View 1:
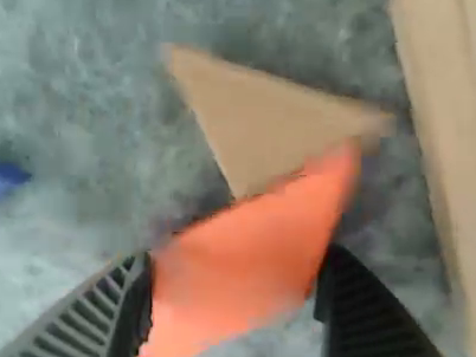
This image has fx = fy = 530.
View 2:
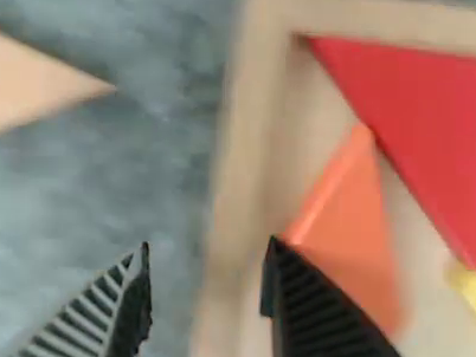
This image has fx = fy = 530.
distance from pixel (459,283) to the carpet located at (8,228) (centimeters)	11.1
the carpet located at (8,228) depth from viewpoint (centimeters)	12.7
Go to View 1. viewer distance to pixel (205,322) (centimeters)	12.1
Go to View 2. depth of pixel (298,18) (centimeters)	11.4
